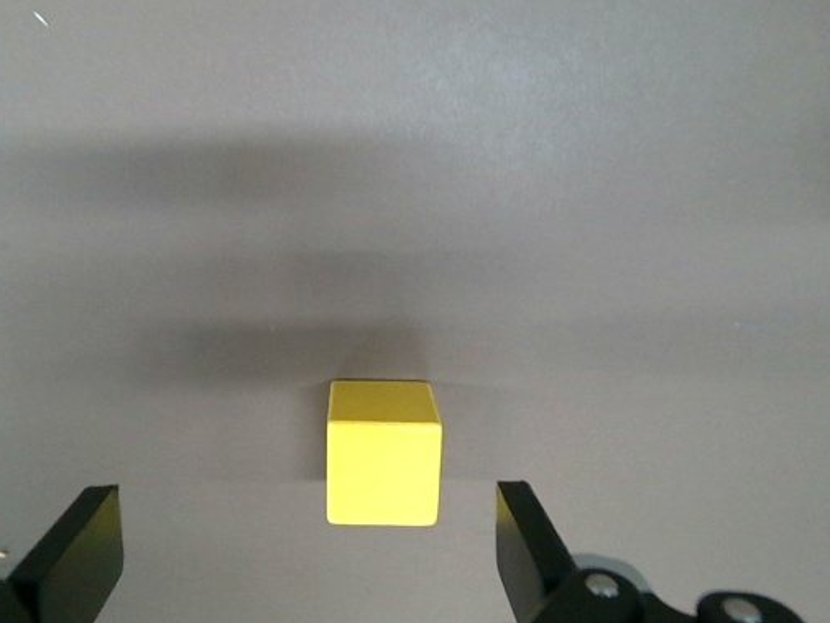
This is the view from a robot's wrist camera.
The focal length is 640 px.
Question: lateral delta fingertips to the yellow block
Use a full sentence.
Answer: The side-to-side move that centers the gripper on the yellow block is 26 millimeters to the right.

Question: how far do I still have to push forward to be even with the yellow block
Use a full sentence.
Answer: Along where the gripper points, the separation between its tips and the yellow block is 105 millimeters.

